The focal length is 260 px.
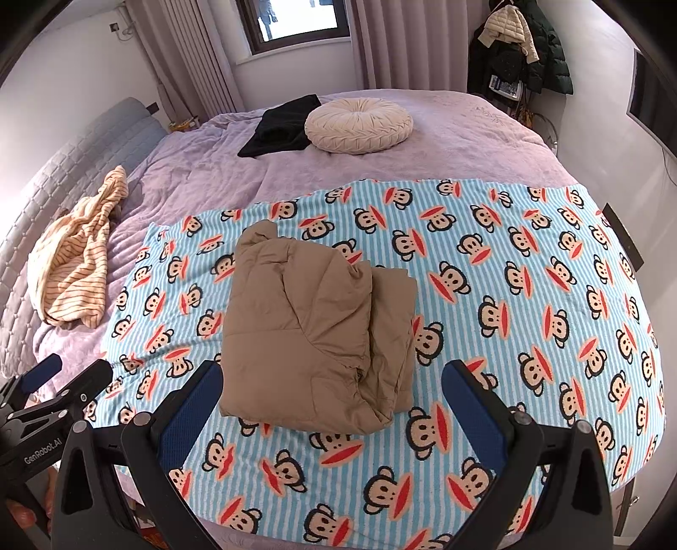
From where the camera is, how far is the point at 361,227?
559mm

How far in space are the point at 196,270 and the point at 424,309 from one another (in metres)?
0.53

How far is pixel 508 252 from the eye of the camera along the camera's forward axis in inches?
18.39

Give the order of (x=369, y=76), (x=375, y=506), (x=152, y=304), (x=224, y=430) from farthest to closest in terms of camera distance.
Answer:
(x=369, y=76) → (x=152, y=304) → (x=224, y=430) → (x=375, y=506)

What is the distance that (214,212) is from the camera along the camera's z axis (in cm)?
65.9

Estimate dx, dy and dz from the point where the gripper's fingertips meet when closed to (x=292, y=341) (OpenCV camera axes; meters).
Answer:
(-0.054, 0.035, 0.211)

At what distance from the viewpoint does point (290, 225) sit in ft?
1.99

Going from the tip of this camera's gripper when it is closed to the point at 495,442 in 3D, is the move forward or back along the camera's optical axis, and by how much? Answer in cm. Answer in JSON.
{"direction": "back", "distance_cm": 6.7}

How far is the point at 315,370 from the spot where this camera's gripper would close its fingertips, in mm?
200

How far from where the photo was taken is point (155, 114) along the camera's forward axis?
1353mm

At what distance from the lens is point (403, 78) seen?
1.30 metres

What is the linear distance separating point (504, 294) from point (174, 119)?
2.47m

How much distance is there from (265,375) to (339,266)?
0.585ft

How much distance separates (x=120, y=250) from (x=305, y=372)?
31.85 inches

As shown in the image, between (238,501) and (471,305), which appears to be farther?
(471,305)

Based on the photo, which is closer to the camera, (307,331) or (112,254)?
(307,331)

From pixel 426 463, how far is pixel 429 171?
686mm

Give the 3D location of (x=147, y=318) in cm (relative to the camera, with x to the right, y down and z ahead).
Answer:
(-46.2, 7.6, 53.1)

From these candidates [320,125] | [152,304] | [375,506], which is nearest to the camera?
[375,506]

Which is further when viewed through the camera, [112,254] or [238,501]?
[112,254]

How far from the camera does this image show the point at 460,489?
0.832 ft

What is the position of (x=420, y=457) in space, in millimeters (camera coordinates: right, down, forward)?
(128, 244, 302)

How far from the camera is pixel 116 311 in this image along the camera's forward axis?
0.53 metres

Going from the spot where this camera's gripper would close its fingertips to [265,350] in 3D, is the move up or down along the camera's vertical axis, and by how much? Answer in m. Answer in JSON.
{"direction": "down", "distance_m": 0.048}

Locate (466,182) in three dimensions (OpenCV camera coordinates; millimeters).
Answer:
(358, -281, 587)

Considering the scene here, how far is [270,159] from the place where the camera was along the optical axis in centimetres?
83.2

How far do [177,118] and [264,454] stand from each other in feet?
7.87
